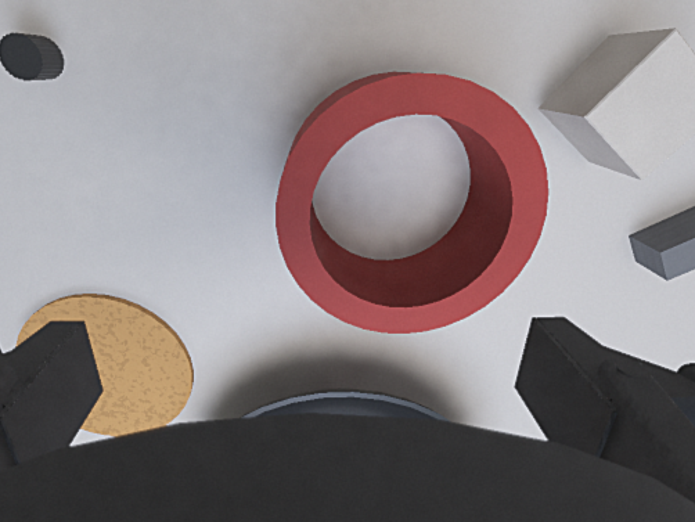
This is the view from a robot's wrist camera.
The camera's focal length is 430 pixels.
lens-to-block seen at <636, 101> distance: 6.4 in
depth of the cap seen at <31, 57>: 6.2 in
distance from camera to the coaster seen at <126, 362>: 9.2 in
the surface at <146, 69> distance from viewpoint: 7.0 in
